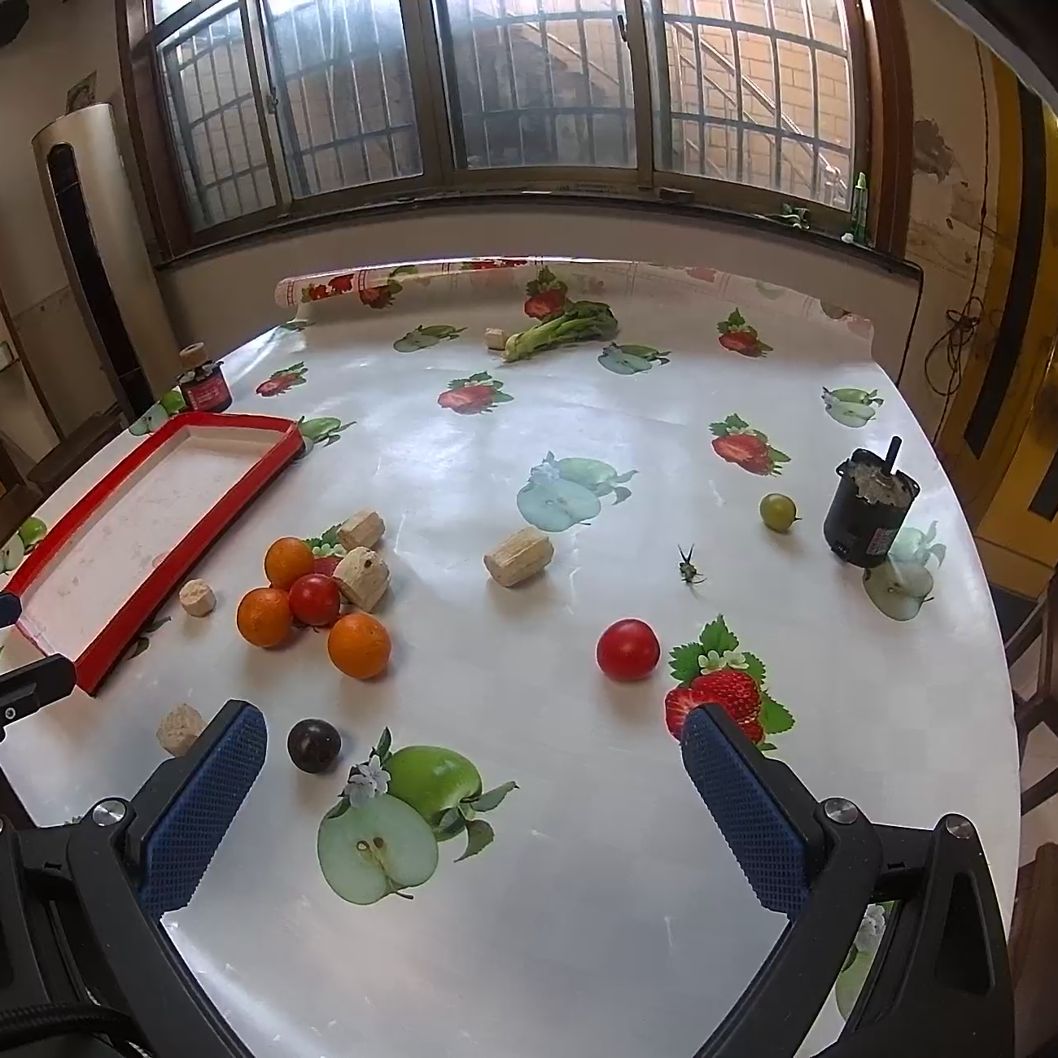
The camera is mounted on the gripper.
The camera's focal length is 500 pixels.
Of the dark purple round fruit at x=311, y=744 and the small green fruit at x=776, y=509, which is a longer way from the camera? the small green fruit
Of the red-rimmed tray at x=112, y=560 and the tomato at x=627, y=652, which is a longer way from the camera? the red-rimmed tray
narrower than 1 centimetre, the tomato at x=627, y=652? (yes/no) no
